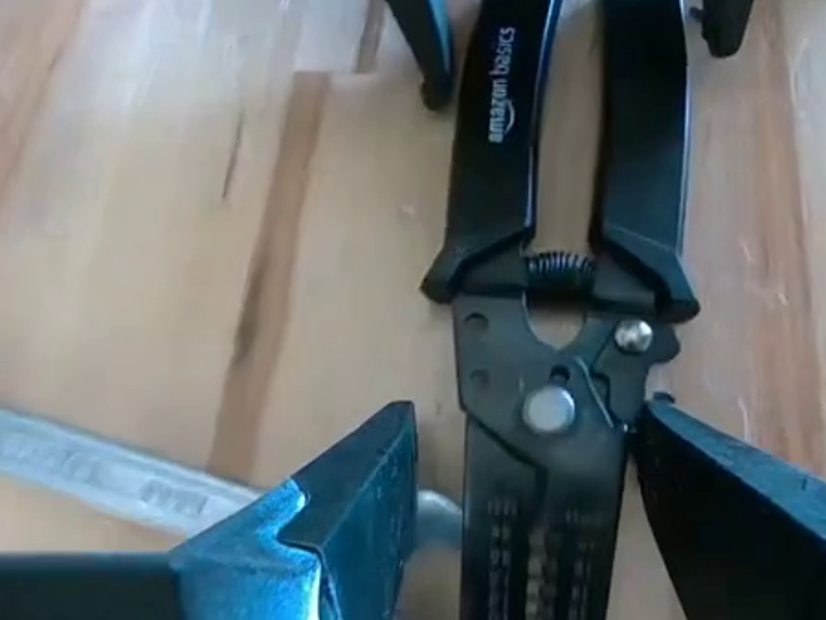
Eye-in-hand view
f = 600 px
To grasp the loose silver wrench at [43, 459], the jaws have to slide left.
